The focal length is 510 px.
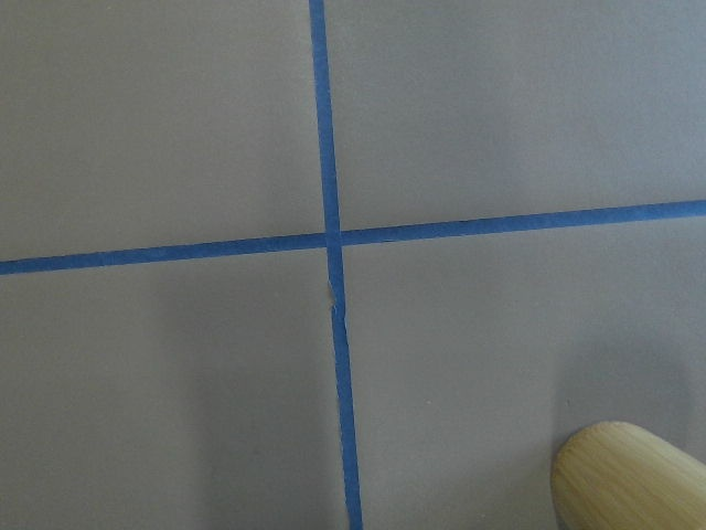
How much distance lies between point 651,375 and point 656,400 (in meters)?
0.016

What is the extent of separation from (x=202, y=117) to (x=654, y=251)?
12.30 inches

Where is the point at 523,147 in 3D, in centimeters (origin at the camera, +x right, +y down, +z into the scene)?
(11.1, -7.6, 33.6)

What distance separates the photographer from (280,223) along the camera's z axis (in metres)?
0.344

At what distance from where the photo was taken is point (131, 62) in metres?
0.353

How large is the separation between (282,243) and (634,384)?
0.809ft

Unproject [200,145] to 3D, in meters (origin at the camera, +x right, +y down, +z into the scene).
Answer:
(-0.105, -0.081, 0.348)

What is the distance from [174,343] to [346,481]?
0.483 ft

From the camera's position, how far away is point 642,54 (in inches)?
13.14

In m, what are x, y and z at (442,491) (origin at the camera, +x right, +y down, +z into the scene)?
(0.058, 0.149, 0.333)

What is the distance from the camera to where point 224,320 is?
344 mm

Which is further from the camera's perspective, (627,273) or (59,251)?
(59,251)

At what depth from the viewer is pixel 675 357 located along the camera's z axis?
12.86 inches

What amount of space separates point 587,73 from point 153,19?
11.66 inches

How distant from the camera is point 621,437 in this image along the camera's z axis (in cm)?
29.5

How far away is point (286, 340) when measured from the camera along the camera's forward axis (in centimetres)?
34.1

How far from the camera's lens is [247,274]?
1.129 ft

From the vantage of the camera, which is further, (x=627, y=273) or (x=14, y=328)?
(x=14, y=328)

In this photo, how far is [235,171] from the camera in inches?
13.63

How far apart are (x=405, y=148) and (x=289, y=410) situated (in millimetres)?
191
